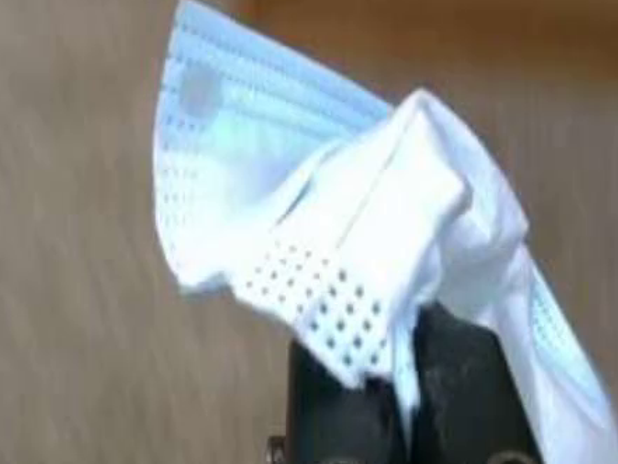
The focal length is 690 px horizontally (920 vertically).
How far is the crumpled blue-white face mask near (306, 203) from me, looking through this camera in centimeters?
13.1 cm

Between the point at (449, 285) and the point at (170, 436), which is further from where the shot was taken?
the point at (170, 436)

Say which is more distant from the camera: the point at (101, 0) or the point at (34, 323).
the point at (101, 0)

